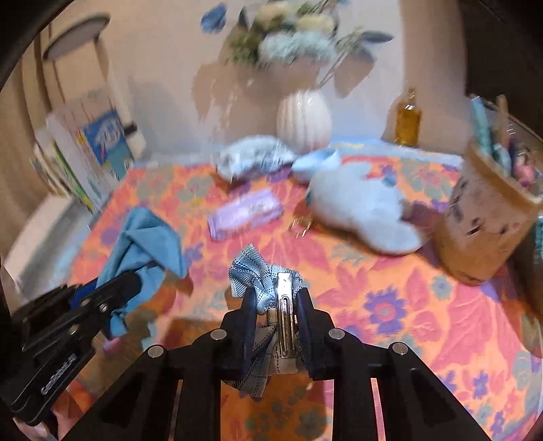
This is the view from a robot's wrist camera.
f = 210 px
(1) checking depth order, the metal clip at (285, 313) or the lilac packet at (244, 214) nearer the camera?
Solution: The metal clip.
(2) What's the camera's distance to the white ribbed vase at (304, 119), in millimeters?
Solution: 266 millimeters.
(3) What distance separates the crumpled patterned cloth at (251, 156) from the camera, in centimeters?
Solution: 27.5 centimeters.
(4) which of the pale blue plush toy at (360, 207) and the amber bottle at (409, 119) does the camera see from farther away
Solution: The amber bottle.
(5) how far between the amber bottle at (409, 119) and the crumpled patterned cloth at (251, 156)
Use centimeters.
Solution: 31.8 centimeters.
